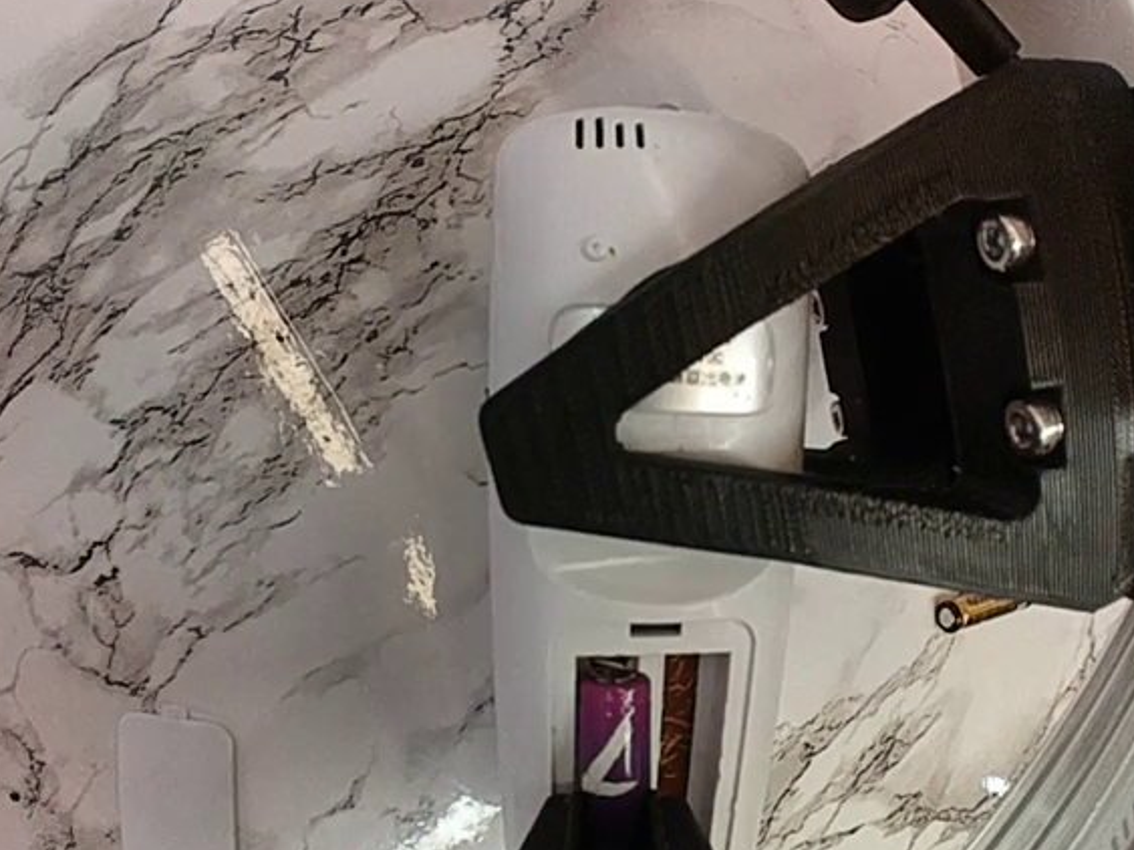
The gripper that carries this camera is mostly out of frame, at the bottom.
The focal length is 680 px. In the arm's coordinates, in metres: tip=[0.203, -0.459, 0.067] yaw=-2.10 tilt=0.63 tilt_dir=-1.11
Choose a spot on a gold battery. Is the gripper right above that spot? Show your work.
Gold battery: pixel (951, 615)
Going straight down, the gripper lands at: (615, 822)
Offset right in the image ≈ 0.134 m
Offset up in the image ≈ 0.015 m
Image right, in the arm's axes = (cos(yaw), sin(yaw)) = (cos(-2.10), sin(-2.10)) = (-0.505, -0.863)
Image up, in the arm's axes = (-sin(yaw), cos(yaw)) = (0.863, -0.505)
Move = offset right × image right + offset up × image up = 0.134 × (-0.505, -0.863) + 0.015 × (0.863, -0.505) = (-0.055, -0.123) m
Target = tip + move = (0.203, -0.459) + (-0.055, -0.123) = (0.148, -0.582) m
Distance to move = √((-0.055)² + (-0.123)²) = 0.135 m
Lined up (within 0.02 m)? 0.135 ≥ 0.02, so no
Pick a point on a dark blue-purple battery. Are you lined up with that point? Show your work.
Dark blue-purple battery: pixel (617, 718)
Going straight down, the gripper lands at: (615, 822)
Offset right in the image ≈ -0.002 m
Offset up in the image ≈ 0.020 m
Image right, in the arm's axes = (cos(yaw), sin(yaw)) = (cos(-2.10), sin(-2.10)) = (-0.505, -0.863)
Image up, in the arm's axes = (-sin(yaw), cos(yaw)) = (0.863, -0.505)
Move = offset right × image right + offset up × image up = -0.002 × (-0.505, -0.863) + 0.020 × (0.863, -0.505) = (0.018, -0.008) m
Target = tip + move = (0.203, -0.459) + (0.018, -0.008) = (0.221, -0.467) m
Distance to move = √(0.018² + (-0.008)²) = 0.01970 m
Lined up (within 0.02 m)? 0.01970 < 0.02, so yes
